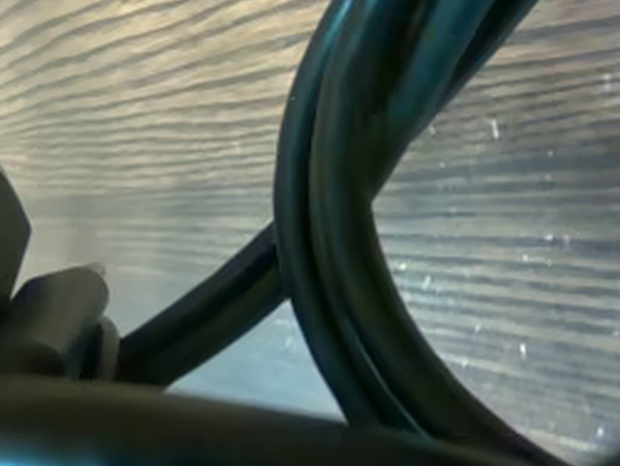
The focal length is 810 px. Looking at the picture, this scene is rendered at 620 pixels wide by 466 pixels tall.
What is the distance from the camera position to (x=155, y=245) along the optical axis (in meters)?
0.25

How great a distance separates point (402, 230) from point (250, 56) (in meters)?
0.05

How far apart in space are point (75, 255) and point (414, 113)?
226 millimetres

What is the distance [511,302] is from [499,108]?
0.04m

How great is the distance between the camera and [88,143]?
256 millimetres

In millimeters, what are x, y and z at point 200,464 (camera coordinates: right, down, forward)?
(-8, 17, 60)

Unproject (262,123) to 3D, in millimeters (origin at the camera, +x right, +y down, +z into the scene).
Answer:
(-11, -25, 187)

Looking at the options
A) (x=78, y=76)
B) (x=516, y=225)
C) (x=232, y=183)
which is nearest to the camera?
(x=516, y=225)

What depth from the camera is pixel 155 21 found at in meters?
0.20

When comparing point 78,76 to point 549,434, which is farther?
point 78,76

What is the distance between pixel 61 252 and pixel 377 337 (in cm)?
24.6

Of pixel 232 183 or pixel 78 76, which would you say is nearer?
pixel 232 183

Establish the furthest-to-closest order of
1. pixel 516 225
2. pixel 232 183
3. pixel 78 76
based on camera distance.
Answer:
1. pixel 78 76
2. pixel 232 183
3. pixel 516 225

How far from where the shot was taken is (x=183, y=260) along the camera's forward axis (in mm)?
245

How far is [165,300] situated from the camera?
266 mm

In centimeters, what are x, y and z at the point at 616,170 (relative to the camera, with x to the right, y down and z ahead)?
(4.3, -0.9, 13.3)

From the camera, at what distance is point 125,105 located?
228mm

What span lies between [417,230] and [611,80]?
0.166 feet

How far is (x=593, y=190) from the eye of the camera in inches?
5.40

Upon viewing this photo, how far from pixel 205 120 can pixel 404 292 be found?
2.58 inches

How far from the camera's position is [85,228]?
29.0 centimetres

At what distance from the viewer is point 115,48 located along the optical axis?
219 millimetres
